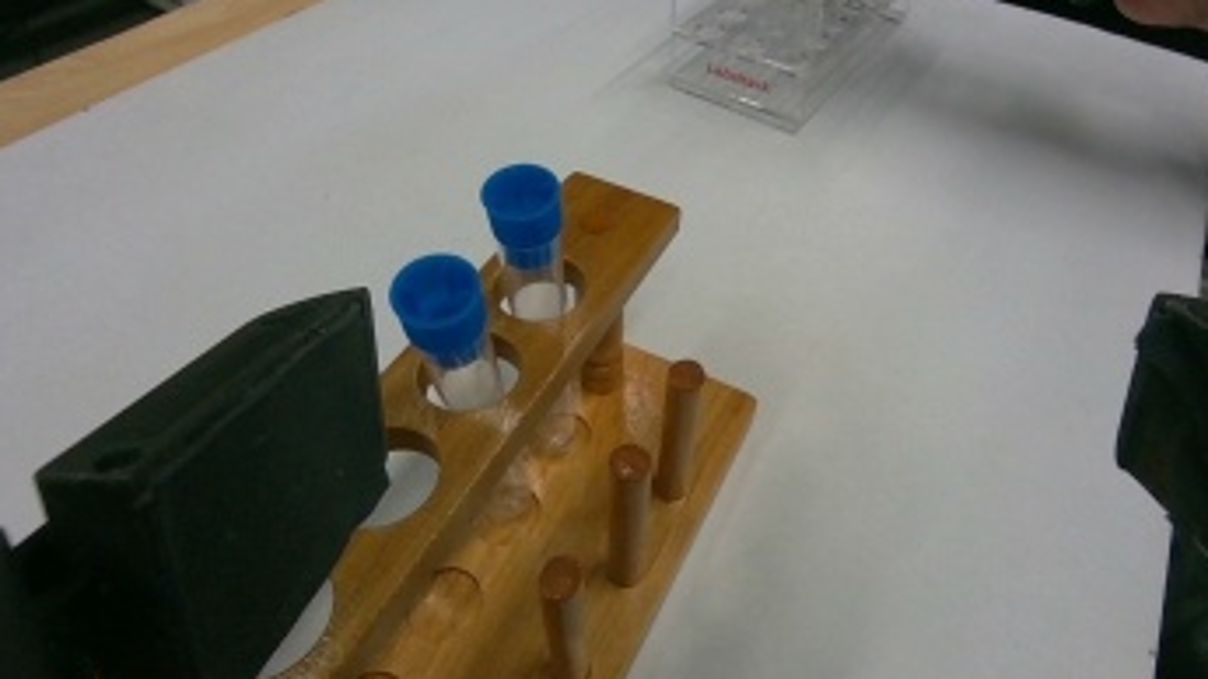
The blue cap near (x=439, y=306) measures 1.4 cm across.
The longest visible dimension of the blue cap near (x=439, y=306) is 2.1 cm.
